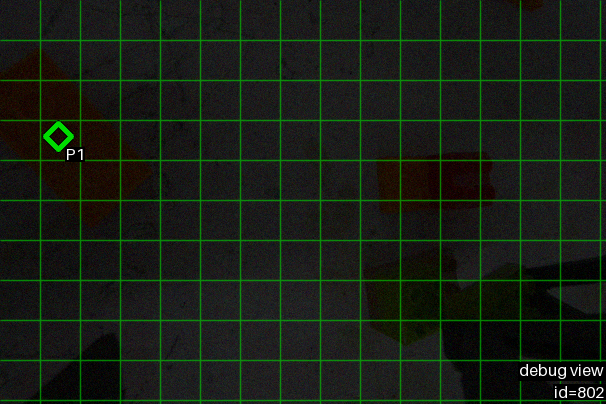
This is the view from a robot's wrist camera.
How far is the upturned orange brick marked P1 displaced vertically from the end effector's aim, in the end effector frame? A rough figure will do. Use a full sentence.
In the eye-in-hand camera, the up/down gap between the gripper's aim and the upturned orange brick marked P1 is 30 millimetres up.
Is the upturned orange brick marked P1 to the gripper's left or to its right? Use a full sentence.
The upturned orange brick marked P1 is positioned to the gripper's left.
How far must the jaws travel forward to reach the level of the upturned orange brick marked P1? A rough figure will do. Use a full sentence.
Looking down the gripper's axis, the fingertips are behind the upturned orange brick marked P1 by 68 millimetres.
